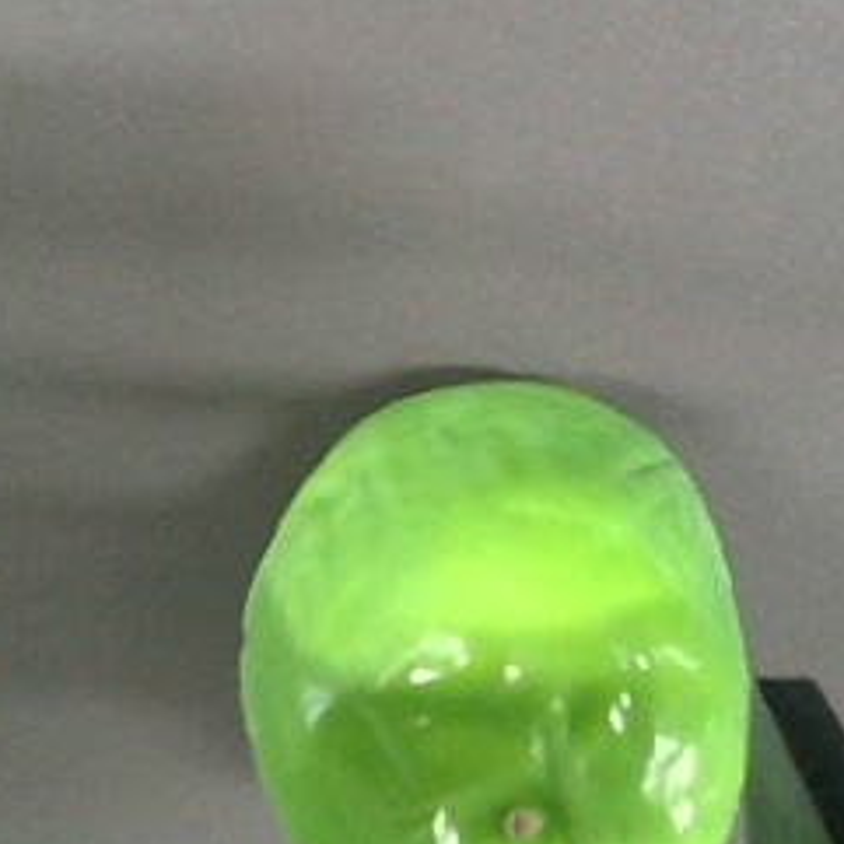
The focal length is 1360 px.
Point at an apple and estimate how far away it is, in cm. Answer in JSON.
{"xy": [492, 646], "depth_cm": 15.3}
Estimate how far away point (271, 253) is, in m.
0.211
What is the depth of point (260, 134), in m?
0.207
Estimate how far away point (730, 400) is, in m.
0.222
